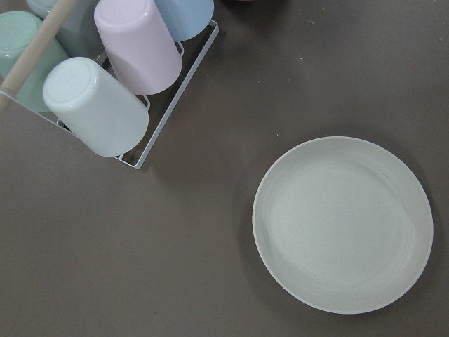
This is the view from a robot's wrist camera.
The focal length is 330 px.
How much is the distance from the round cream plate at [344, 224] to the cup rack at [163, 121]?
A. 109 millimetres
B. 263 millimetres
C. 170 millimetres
B
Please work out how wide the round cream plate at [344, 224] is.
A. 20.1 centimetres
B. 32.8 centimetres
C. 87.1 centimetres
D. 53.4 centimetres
A
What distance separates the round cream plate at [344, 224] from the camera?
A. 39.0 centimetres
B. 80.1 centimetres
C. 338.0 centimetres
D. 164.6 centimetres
A
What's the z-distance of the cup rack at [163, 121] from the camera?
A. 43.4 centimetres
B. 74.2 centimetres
A
